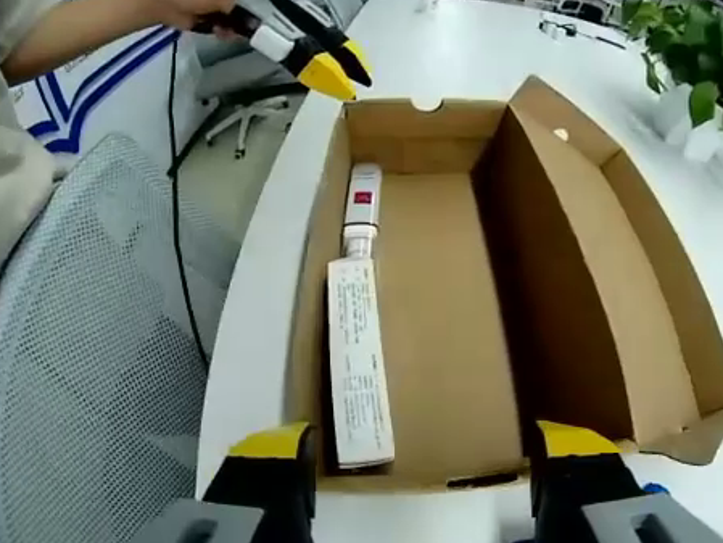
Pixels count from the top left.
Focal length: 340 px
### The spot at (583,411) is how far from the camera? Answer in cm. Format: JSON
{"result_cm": 14.2}

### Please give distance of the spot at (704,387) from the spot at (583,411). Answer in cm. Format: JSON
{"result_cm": 14.4}

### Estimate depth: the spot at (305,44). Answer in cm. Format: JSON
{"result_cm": 20.8}

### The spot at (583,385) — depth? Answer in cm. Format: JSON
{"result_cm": 14.7}

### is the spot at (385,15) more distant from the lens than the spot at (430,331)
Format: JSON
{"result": true}

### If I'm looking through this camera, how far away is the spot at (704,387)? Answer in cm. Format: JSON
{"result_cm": 14.8}

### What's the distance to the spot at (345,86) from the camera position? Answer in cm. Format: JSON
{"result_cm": 22.7}

